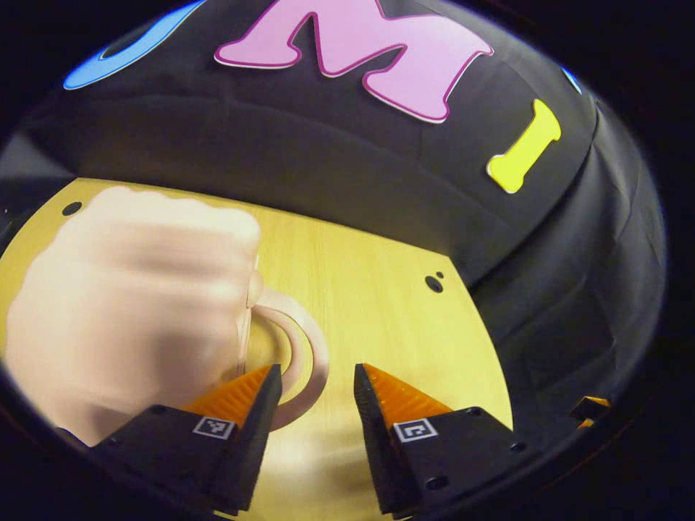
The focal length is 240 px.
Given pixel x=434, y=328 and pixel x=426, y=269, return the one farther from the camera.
Pixel x=426, y=269.
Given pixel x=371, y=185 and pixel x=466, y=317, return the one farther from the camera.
Pixel x=466, y=317.
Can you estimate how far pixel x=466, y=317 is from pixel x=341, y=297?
About 0.328 m.
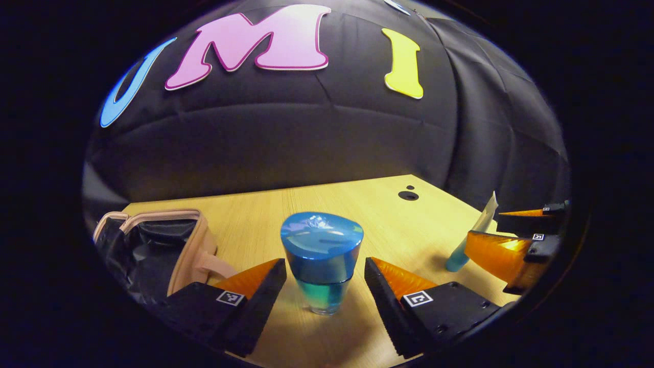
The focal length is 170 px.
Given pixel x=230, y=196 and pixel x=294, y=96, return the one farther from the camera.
Pixel x=230, y=196.
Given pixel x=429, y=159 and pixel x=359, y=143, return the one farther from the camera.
Pixel x=429, y=159.
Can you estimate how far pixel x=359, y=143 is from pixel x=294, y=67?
About 0.253 m.
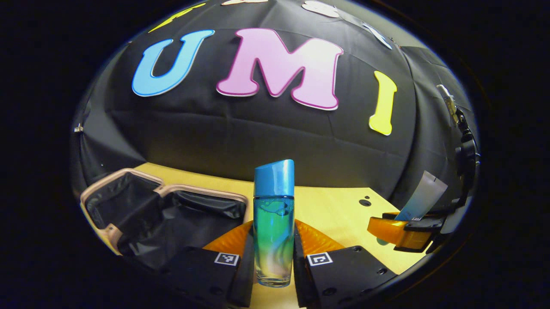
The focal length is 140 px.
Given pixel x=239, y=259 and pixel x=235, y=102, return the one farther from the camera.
Pixel x=235, y=102.
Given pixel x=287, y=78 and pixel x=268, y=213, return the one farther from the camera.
Pixel x=287, y=78.
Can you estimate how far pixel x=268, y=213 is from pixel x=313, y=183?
About 0.423 m.
